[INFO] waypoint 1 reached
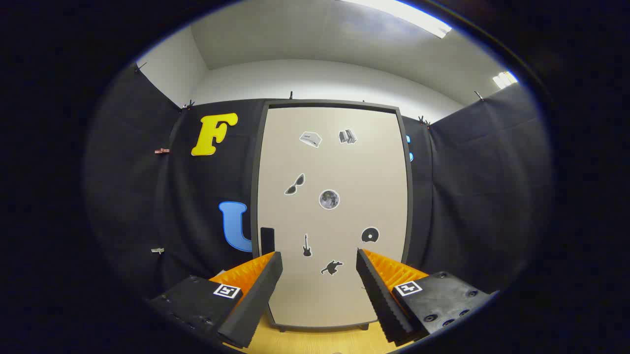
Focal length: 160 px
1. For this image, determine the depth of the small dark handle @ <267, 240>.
approximately 12.5 inches
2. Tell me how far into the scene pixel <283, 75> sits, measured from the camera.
approximately 41.2 inches
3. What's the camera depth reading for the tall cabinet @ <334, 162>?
approximately 13.7 inches
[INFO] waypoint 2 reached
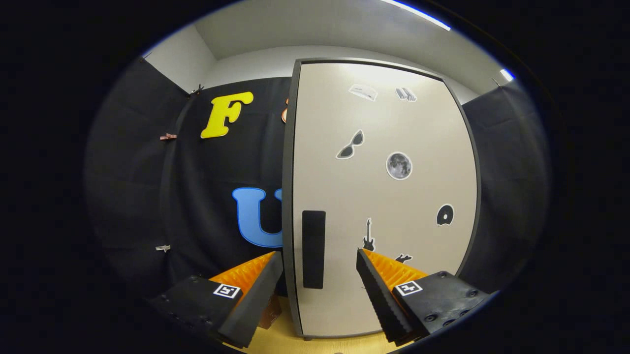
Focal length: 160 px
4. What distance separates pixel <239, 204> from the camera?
approximately 25.3 inches
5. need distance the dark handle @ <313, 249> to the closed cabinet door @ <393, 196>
approximately 5.7 inches
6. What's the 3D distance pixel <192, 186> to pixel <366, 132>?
approximately 33.2 inches
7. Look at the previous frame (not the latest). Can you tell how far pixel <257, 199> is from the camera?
approximately 13.0 inches
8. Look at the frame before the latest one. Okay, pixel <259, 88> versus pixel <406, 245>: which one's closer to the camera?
pixel <406, 245>
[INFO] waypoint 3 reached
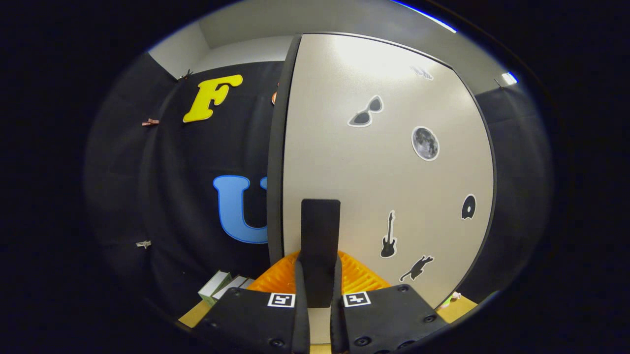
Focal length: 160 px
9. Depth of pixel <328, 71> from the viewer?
approximately 5.8 inches
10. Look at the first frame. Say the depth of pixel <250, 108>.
approximately 32.6 inches
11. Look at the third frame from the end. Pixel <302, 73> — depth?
approximately 42.4 inches
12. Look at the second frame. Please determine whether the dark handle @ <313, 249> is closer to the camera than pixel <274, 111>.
yes
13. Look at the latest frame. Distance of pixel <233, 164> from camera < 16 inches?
no
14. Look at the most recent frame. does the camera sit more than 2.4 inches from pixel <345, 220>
yes
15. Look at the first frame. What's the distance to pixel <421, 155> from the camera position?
approximately 37.2 inches
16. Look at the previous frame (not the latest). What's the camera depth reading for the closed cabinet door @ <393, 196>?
approximately 8.4 inches
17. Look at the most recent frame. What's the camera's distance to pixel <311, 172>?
approximately 5.7 inches
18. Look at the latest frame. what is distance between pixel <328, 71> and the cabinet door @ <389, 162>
approximately 5.7 inches
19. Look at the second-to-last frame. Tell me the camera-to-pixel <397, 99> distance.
approximately 8.9 inches
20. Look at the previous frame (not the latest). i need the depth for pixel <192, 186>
approximately 25.4 inches
